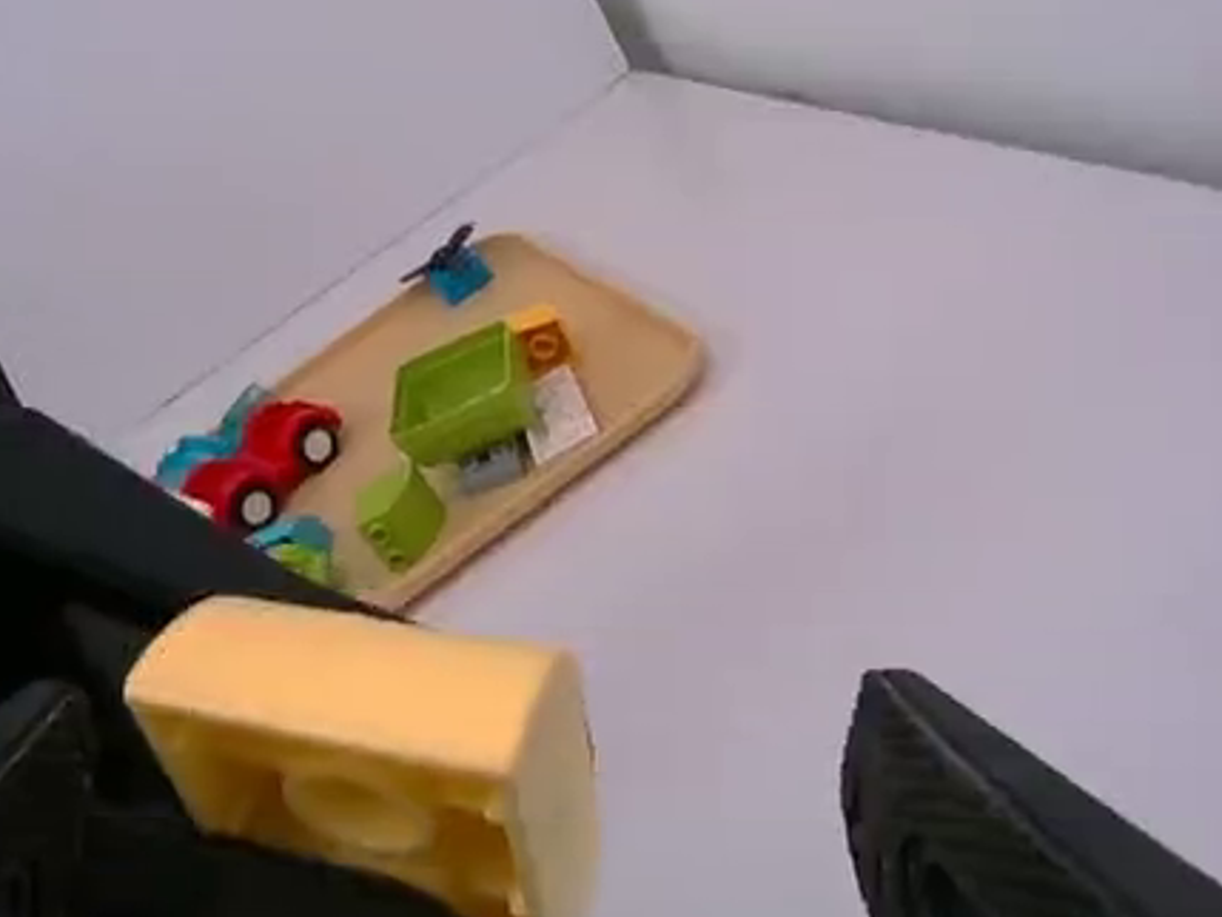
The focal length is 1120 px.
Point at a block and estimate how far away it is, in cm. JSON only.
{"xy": [366, 690], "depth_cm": 8.6}
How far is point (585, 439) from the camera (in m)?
0.50
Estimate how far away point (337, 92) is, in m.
0.80
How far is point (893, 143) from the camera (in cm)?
59.4
